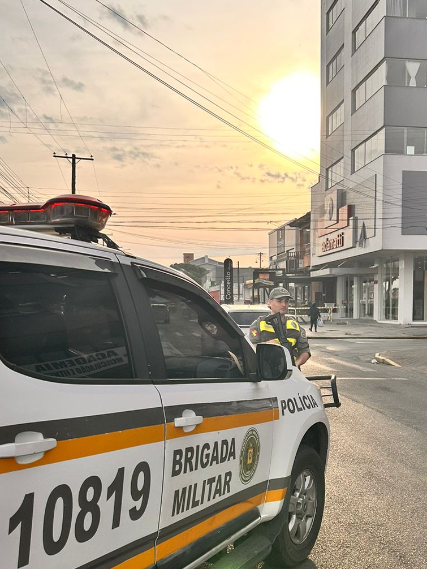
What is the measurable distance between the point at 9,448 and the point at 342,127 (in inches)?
1795

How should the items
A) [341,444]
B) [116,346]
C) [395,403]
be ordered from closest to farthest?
[116,346]
[341,444]
[395,403]

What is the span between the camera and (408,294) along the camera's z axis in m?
35.5

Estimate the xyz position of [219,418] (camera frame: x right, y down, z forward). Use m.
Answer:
(0.03, 0.65, 2.87)

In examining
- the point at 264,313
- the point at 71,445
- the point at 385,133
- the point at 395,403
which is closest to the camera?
the point at 71,445

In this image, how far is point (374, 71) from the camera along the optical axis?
1489 inches

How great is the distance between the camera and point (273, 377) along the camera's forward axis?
338 centimetres

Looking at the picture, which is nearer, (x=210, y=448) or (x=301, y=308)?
(x=210, y=448)

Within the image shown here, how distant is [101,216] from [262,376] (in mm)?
1221

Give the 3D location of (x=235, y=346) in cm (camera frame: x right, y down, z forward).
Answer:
(13, 35, 340)

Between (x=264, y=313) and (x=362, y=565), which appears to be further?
(x=264, y=313)

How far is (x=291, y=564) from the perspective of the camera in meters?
3.63

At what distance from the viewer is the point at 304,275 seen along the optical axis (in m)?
60.9

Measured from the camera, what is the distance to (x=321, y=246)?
4669cm

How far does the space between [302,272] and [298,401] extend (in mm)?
59036

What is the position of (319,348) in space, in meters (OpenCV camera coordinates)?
(3.91, 2.36, 21.87)

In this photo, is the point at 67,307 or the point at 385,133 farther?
the point at 385,133

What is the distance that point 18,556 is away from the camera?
70.0 inches

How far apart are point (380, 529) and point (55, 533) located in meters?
3.13

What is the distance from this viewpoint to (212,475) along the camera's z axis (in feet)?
9.20

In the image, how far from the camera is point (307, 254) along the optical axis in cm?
6253

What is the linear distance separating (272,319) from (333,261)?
1509 inches

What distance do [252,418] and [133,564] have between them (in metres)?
1.16
